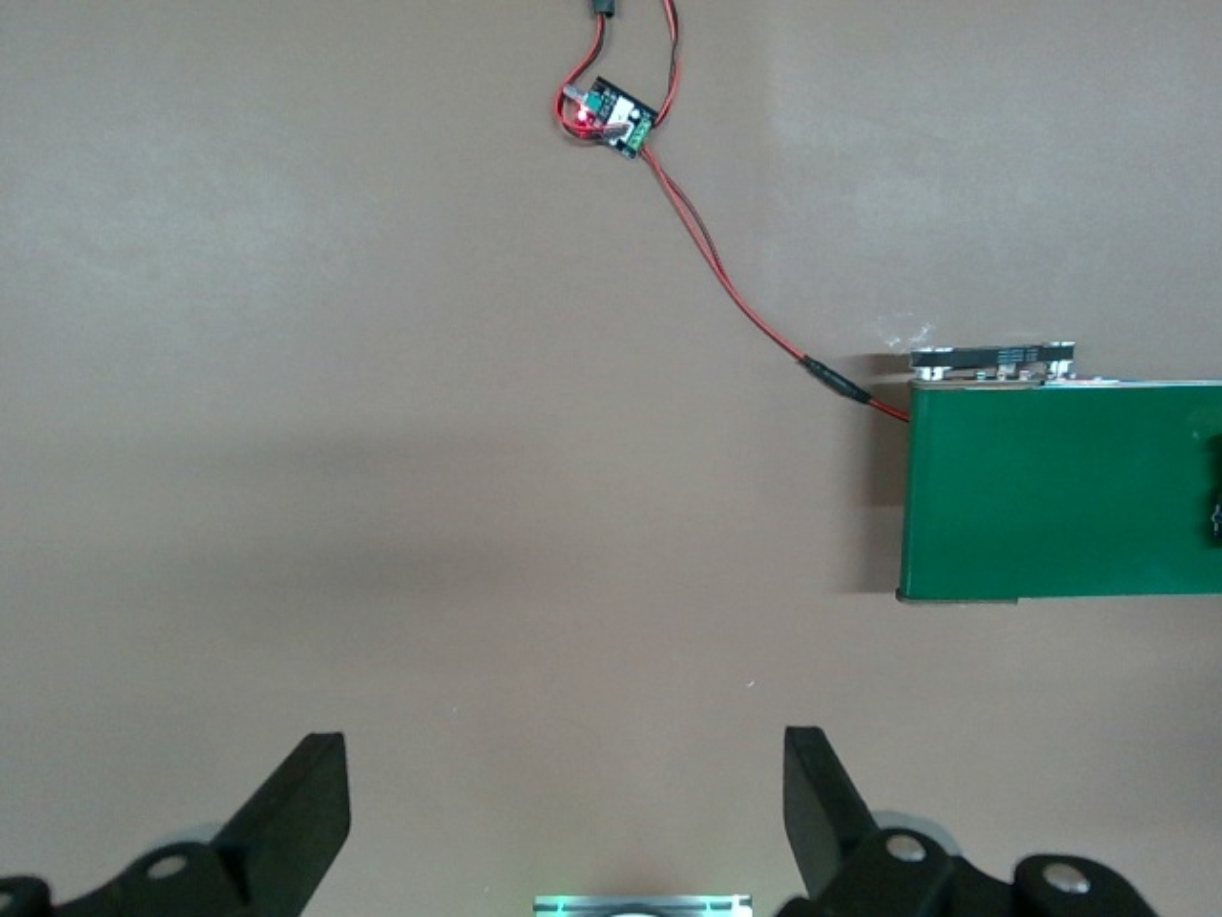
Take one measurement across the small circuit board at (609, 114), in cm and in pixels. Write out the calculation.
Real size ≈ 5.0 cm
Endpoints: (584, 99), (646, 137)
Size in pixels = sqrt((646 - 584)^2 + (137 - 99)^2) = 73 px
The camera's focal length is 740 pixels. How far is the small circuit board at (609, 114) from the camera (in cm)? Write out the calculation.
Depth = focal length * real size / size in pixels = 740 * 5.0 / 73 = 50.7 cm
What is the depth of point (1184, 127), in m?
0.511
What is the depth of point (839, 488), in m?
0.575
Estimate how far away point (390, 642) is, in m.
0.610
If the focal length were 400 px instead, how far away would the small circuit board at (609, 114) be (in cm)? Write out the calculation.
Depth = focal length * real size / size in pixels = 400 * 5.0 / 73 = 27.4 cm
